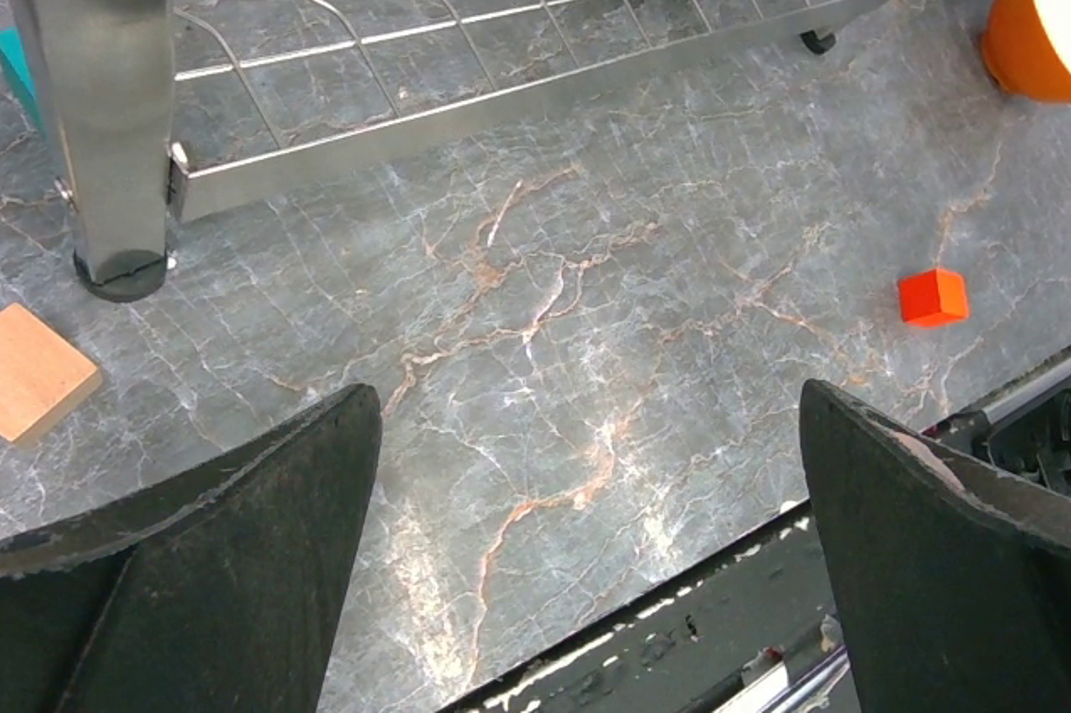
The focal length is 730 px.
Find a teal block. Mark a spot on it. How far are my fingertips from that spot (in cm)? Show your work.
Where the fingertips would meet: pixel (586, 402), depth ≈ 14.9 cm
Teal block: pixel (7, 69), depth ≈ 20.2 cm
Ahead = object depth - fingertip depth = 20.2 - 14.9 = 5.3 cm
Right of the fingertips ≈ -16.4 cm
Down from the fingertips ≈ -8.7 cm
Straight-line distance = sqrt(ahead^2 + right^2 + down^2) = sqrt(5.3^2 + (-16.4)^2 + (-8.7)^2) = 19.3 cm
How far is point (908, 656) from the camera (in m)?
0.098
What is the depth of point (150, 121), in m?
0.139
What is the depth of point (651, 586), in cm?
28.4
